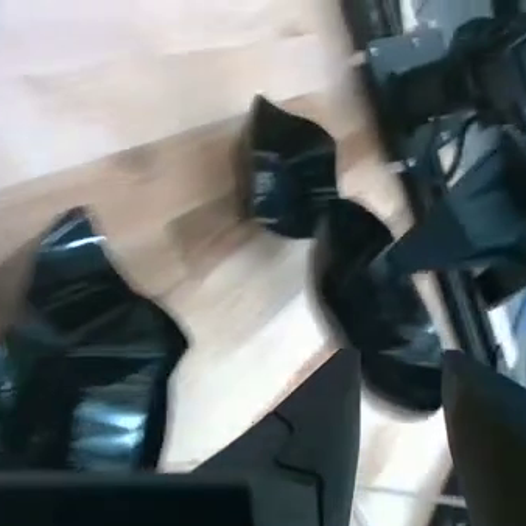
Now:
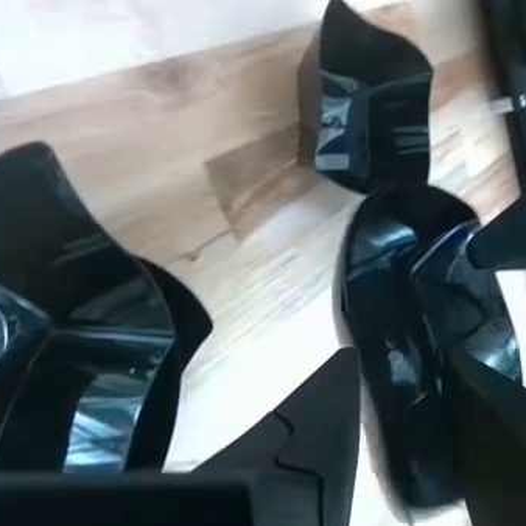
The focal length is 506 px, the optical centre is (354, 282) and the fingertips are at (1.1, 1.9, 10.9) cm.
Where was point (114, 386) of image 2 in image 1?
[123, 393]
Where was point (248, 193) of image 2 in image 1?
[202, 245]
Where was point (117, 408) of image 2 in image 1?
[126, 410]
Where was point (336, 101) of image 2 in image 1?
[264, 172]
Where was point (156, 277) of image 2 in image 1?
[150, 306]
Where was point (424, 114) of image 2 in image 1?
[332, 177]
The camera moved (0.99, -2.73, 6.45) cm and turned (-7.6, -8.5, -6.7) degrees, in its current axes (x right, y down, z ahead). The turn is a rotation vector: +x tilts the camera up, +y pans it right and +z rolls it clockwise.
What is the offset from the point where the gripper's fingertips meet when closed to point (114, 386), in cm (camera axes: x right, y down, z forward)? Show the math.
Match in image 1: (123, 393)
Lens distortion: small
With the camera's turn undone = (123, 393) rotated by (7.6, 8.5, 6.7) degrees = (205, 299)
Disparity in x = 205 − 114 = 91 px
Pixels from centre = 205 − 354 = -149 px
Depth = (focal length × move right − pixels from centre × move ahead) ÷ disparity = (506 × 0.99 − (-149) × 6.45) ÷ 91 = (500.94 − (-961.05)) ÷ 91 = 1461.99 ÷ 91 = 16.1 cm
Right of the camera = (x − centre x) × depth ÷ focal length = (114 − 354) × 16.1 ÷ 506 = -7.6 cm
Down from the camera = (y − centre y) × depth ÷ focal length = (386 − 282) × 16.1 ÷ 506 = 3.3 cm
Offset = (right, down, depth) − fingertips = (-7.6, 3.3, 16.1) − (1.1, 1.9, 10.9) = (-8.7, 1.4, 5.2) cm
Is that point where the fingertips would close? no
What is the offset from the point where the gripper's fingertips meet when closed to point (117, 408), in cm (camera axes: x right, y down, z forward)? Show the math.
Match in image 1: (126, 410)
Lens distortion: small
With the camera's turn undone = (126, 410) rotated by (7.6, 8.5, 6.7) degrees = (206, 315)
Disparity in y = 315 − 408 = -93 px
Pixels from centre = 315 − 282 = 33 px
Depth = (focal length × move down − pixels from centre × move ahead) ÷ disparity = (506 × (-2.73) − 33 × 6.45) ÷ (-93) = (-1381.38 − 212.85) ÷ (-93) = -1594.23 ÷ (-93) = 17.1 cm
Right of the camera = (x − centre x) × depth ÷ focal length = (117 − 354) × 17.1 ÷ 506 = -8.0 cm
Down from the camera = (y − centre y) × depth ÷ focal length = (408 − 282) × 17.1 ÷ 506 = 4.3 cm
Offset = (right, down, depth) − fingertips = (-8.0, 4.3, 17.1) − (1.1, 1.9, 10.9) = (-9.1, 2.4, 6.2) cm
Is that point where the fingertips would close? no
